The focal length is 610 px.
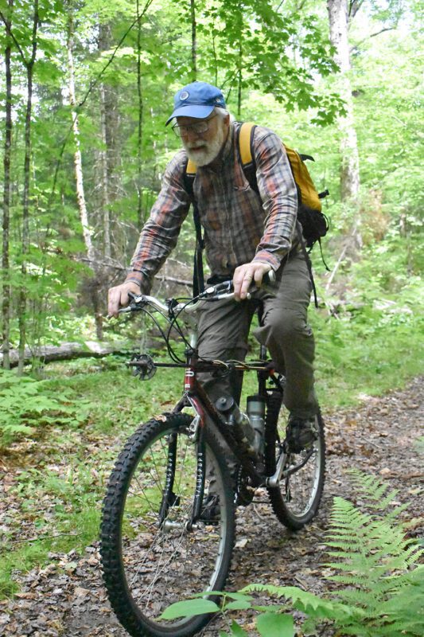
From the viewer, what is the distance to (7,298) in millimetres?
7723

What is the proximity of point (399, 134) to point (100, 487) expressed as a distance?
48.7ft

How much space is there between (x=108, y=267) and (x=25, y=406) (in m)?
8.03

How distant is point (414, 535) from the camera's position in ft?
11.4

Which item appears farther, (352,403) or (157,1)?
(157,1)

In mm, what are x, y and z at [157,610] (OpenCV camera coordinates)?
(-253, 1346, 2822)

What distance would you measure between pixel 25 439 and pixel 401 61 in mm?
16835

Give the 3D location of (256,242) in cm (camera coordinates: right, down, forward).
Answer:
(26, -44, 351)

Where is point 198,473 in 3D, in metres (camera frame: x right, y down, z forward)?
(-0.06, 0.73, 2.88)

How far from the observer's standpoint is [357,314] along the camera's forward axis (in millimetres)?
14617

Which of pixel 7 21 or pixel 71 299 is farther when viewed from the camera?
pixel 71 299

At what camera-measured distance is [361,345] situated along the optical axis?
12055mm

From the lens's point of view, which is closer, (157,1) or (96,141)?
(96,141)

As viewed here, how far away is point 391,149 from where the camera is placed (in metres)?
17.4

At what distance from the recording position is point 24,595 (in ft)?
10.4

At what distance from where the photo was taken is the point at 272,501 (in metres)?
3.77

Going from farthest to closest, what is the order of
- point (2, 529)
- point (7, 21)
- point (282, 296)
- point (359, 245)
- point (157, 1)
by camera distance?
point (359, 245), point (157, 1), point (7, 21), point (2, 529), point (282, 296)

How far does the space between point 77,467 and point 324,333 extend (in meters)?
6.89

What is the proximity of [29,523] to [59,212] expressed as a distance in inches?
207

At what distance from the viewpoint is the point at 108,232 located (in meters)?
18.2

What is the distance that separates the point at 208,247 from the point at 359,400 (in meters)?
5.44

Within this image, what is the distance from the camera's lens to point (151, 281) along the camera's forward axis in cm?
339

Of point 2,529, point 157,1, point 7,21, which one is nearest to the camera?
point 2,529
